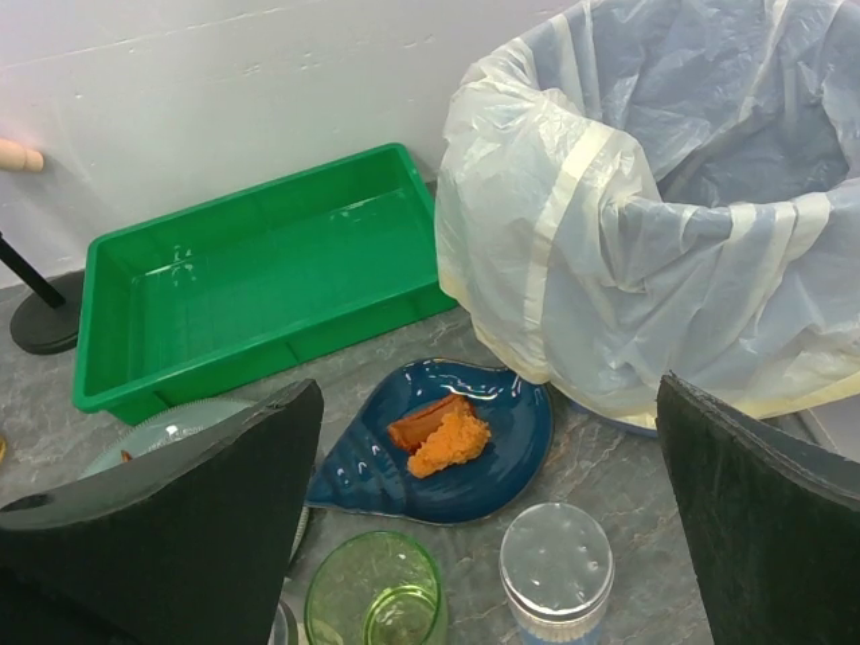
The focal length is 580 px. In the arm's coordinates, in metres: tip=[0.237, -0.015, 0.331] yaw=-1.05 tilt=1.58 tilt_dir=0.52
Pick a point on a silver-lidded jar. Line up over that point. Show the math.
Silver-lidded jar: at (555, 556)
Going straight down, the gripper lands at: (533, 588)
Error right in the image ~ 0.013 m
Error up in the image ~ 0.014 m
Image right, in the arm's axes = (cos(yaw), sin(yaw)) = (cos(-1.05), sin(-1.05)) = (0.498, -0.867)
Image up, in the arm's axes = (-sin(yaw), cos(yaw)) = (0.867, 0.498)
Move = error right * image right + error up * image up = 0.013 * (0.498, -0.867) + 0.014 * (0.867, 0.498) = (0.019, -0.004) m
New position = tip + move = (0.237, -0.015) + (0.019, -0.004) = (0.256, -0.019) m
Distance to move = sqrt(0.019**2 + (-0.004)**2) = 0.019 m
Lined up before the move (within 0.02 m)? 0.019 < 0.02, so yes
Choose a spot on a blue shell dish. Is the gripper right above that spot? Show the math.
Blue shell dish: at (362, 483)
Going straight down, the gripper lands at: (533, 588)
Error right in the image ~ -0.144 m
Error up in the image ~ 0.121 m
Image right, in the arm's axes = (cos(yaw), sin(yaw)) = (cos(-1.05), sin(-1.05)) = (0.498, -0.867)
Image up, in the arm's axes = (-sin(yaw), cos(yaw)) = (0.867, 0.498)
Move = error right * image right + error up * image up = -0.144 * (0.498, -0.867) + 0.121 * (0.867, 0.498) = (0.033, 0.185) m
New position = tip + move = (0.237, -0.015) + (0.033, 0.185) = (0.270, 0.170) m
Distance to move = sqrt(0.033**2 + 0.185**2) = 0.188 m
Lined up (within 0.02 m)? 0.188 >= 0.02, so no
